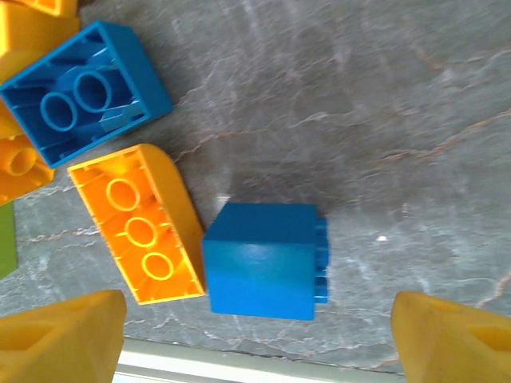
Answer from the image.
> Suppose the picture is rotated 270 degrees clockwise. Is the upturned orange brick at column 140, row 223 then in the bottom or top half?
Bottom
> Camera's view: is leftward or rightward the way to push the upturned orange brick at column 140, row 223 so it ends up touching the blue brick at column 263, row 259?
Rightward
